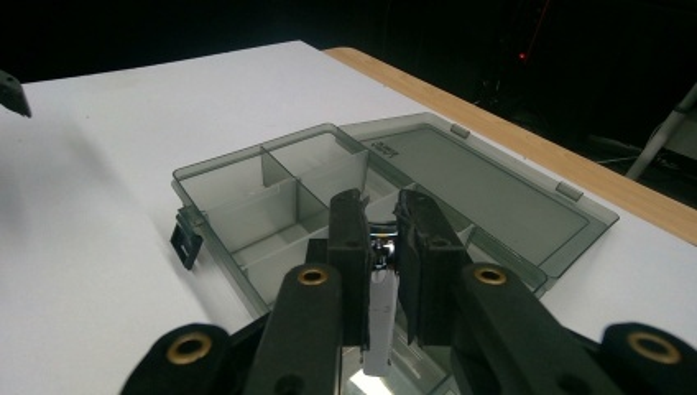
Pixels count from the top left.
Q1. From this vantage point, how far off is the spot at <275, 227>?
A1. 25.0 centimeters.

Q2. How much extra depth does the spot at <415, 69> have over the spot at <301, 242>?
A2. 128.0 centimeters.

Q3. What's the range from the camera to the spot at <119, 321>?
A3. 19.5 centimeters.

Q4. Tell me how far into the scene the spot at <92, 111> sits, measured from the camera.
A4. 36.0 centimeters.

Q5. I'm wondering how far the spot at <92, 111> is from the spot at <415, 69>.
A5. 131.4 centimeters.

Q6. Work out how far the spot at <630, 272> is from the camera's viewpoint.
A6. 25.1 centimeters.

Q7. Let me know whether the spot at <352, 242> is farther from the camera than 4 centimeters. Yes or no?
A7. Yes.

